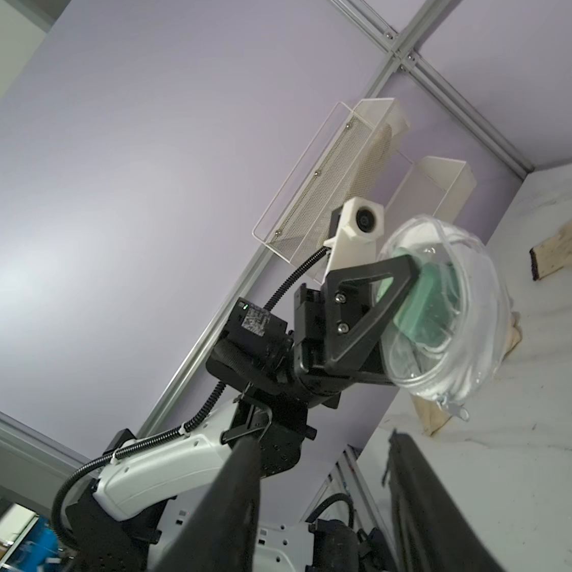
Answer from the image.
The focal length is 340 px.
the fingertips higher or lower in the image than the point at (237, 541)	higher
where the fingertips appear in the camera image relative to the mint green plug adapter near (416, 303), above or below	below
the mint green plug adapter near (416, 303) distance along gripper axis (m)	0.096
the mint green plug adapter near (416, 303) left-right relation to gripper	right
